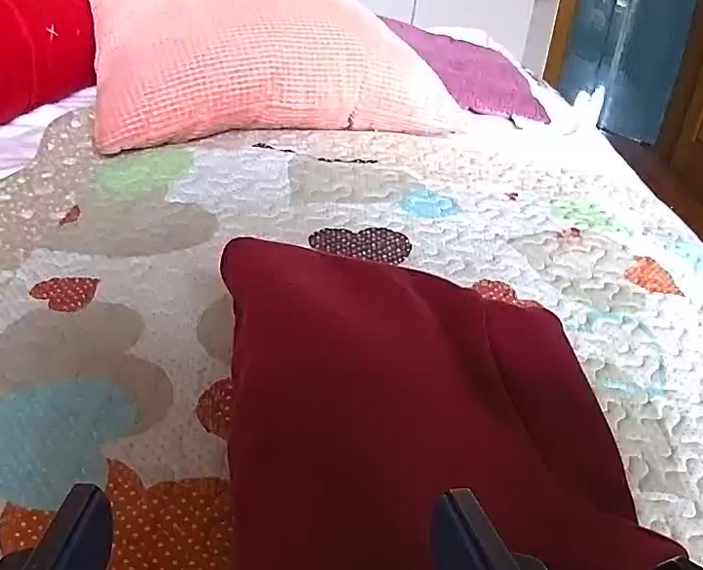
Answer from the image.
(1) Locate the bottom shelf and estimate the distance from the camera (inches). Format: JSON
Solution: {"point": null, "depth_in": null}
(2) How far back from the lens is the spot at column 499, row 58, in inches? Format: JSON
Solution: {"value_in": 40.2}
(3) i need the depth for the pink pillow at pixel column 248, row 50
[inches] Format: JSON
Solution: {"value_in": 21.6}
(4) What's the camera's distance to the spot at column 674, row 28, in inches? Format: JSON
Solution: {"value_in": 108.7}
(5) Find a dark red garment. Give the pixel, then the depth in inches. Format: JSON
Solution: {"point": [374, 516], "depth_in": 7.2}
